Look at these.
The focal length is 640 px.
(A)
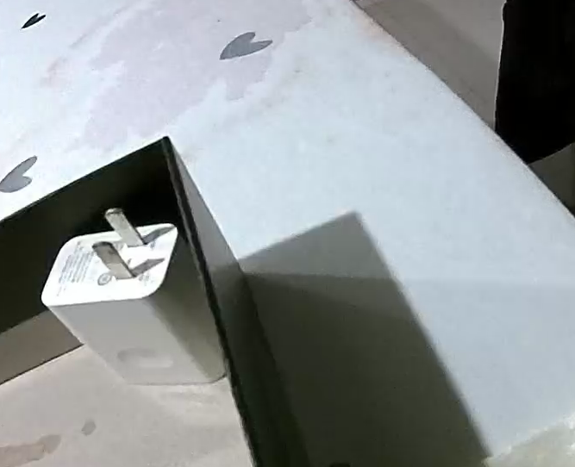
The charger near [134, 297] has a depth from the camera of 16.2 cm.
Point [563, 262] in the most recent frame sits 20.1 cm from the camera.
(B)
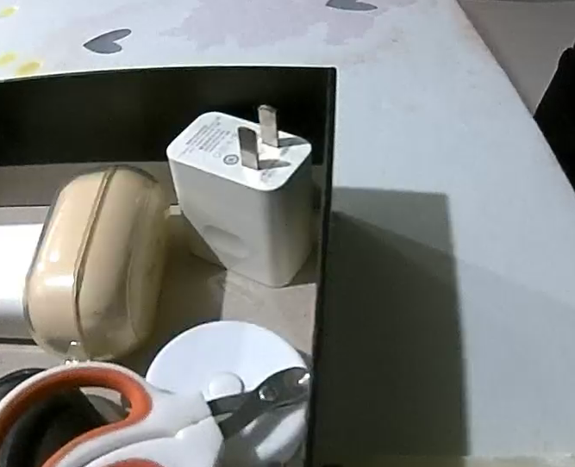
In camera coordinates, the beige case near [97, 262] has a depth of 19.1 cm.
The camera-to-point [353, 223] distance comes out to 25.5 cm.
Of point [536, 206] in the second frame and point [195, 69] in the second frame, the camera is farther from point [536, 206] in the second frame.
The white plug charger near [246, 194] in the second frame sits 20.2 cm from the camera.
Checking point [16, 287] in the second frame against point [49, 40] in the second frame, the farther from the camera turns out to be point [49, 40] in the second frame.
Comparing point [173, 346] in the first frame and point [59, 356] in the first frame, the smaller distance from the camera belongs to point [173, 346] in the first frame.
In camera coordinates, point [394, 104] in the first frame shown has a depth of 28.2 cm.
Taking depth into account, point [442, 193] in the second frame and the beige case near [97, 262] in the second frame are 14.6 cm apart.
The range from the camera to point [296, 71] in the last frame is 21.2 cm.
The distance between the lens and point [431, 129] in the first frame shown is 26.3 cm.
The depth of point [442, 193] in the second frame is 26.5 cm.
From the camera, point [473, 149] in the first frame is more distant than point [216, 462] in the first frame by 6.1 cm.
